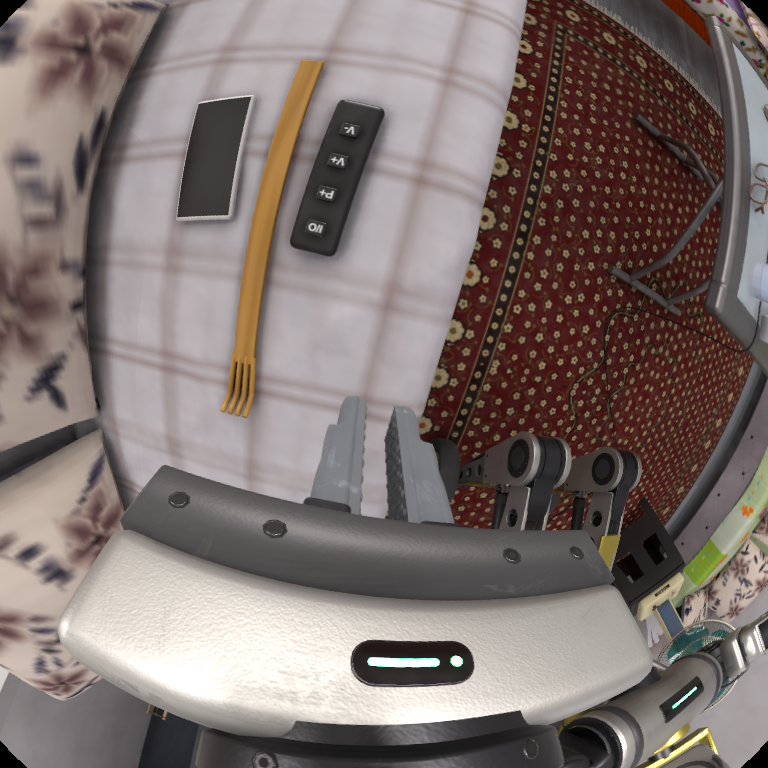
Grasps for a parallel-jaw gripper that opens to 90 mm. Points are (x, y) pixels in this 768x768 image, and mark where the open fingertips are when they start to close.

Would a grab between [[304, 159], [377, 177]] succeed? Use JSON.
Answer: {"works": true}

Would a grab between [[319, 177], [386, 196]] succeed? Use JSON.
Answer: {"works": false, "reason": "finger_hits_object"}

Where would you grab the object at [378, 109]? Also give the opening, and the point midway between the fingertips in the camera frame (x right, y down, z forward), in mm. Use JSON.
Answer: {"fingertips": [[304, 169], [371, 184]], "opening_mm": 71, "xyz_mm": [-46, -207, 265]}

